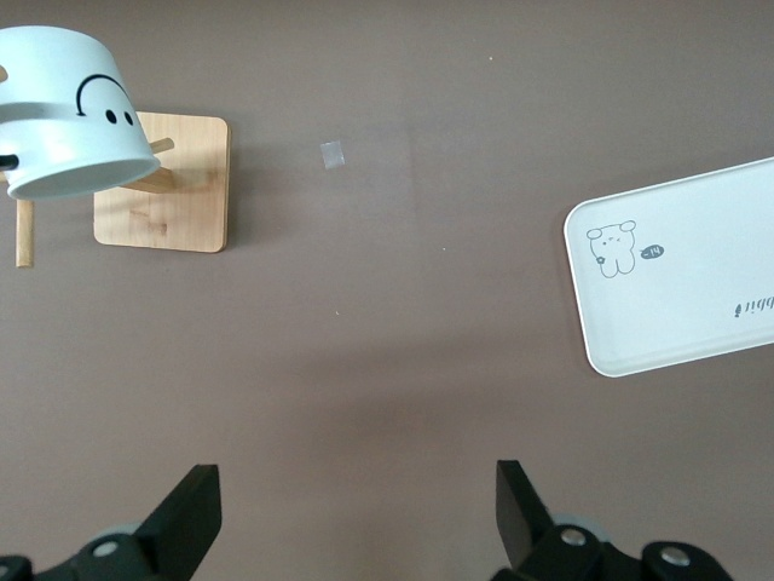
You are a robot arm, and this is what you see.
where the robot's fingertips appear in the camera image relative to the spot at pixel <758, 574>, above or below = Above.
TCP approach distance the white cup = 5.7 inches.
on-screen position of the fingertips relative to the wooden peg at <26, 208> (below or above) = Below.
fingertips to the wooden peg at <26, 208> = Left: 10.3 inches; up: 4.4 inches; forward: 7.6 inches.
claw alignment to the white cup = Left: 7.6 inches; up: 6.1 inches.
